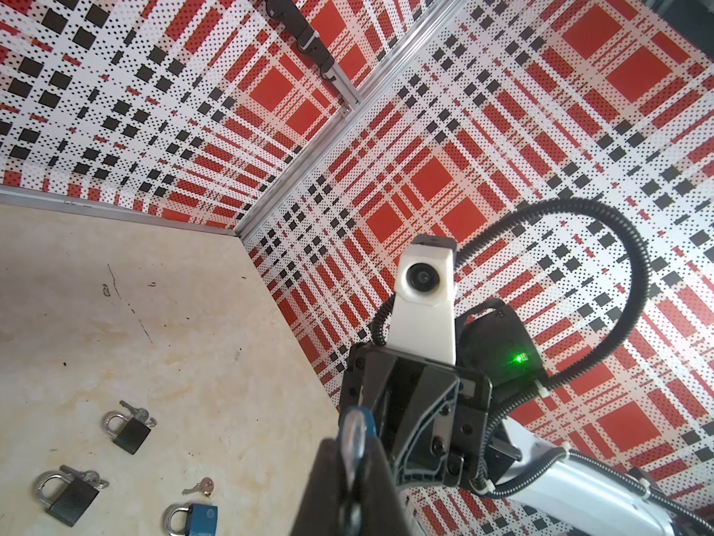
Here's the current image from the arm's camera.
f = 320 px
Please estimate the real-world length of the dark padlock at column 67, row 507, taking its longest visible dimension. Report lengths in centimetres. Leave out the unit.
5.3
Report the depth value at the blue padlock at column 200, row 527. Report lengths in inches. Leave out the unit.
15.1
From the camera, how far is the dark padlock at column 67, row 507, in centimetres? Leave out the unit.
31.1
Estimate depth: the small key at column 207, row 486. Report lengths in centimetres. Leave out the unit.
43.0
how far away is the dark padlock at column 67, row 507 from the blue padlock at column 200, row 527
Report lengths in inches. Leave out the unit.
5.6
